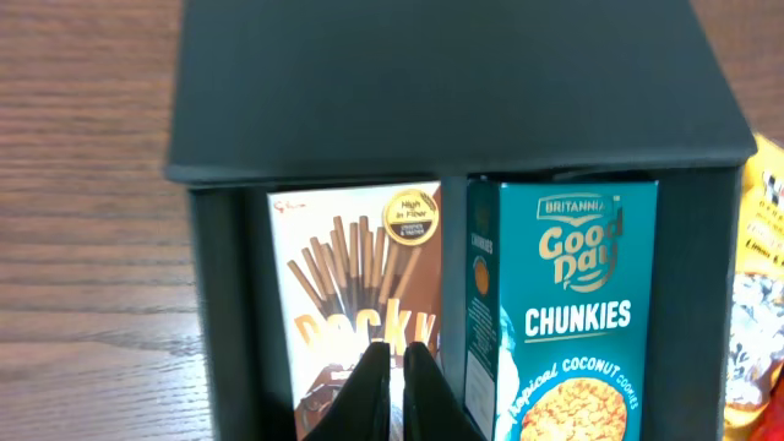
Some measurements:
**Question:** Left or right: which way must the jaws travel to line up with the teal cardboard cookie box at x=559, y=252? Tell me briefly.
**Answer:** That's right.

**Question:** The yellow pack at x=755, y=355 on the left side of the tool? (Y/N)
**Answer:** N

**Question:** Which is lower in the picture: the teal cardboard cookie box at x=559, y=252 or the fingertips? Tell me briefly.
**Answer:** In the picture, the fingertips appear lower than the teal cardboard cookie box at x=559, y=252.

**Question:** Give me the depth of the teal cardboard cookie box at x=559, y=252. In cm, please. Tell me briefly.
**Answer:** Depth: 17.2 cm.

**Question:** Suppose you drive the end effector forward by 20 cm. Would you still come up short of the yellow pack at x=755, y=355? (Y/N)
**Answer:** N

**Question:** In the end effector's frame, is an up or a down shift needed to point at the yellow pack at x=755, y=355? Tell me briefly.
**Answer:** It's down.

